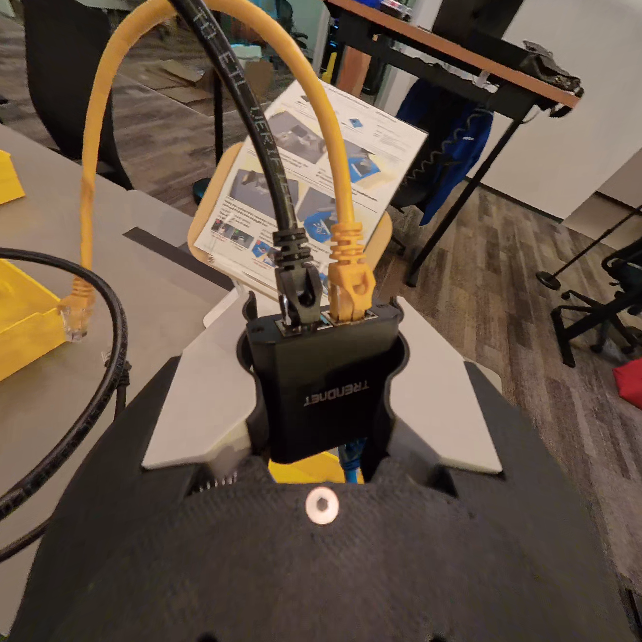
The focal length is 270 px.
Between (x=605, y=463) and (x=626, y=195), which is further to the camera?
(x=626, y=195)

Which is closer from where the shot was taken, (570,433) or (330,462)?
(330,462)

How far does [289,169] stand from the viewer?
0.485 m

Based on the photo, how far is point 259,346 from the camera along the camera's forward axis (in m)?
0.082

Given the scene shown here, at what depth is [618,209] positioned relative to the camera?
4092 mm

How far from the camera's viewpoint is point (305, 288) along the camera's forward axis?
0.265 ft

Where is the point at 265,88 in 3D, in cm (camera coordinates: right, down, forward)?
(-75.3, -318.5, 368.9)

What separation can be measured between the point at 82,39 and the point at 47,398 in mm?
1221

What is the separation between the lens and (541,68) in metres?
1.215

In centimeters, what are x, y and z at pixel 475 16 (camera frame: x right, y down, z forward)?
(67.1, -132.6, 117.2)

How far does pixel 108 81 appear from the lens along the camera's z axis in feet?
0.372

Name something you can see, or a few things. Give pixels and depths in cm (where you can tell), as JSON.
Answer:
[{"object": "blue cord", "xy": [352, 462]}, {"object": "black switch", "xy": [323, 382], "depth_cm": 9.0}]

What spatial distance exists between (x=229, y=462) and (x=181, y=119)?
11.901 feet

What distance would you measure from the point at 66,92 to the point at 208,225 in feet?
3.694

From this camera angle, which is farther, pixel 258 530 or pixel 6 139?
pixel 6 139

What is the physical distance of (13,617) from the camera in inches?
12.19

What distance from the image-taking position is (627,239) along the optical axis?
13.160ft

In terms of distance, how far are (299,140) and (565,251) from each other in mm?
4152
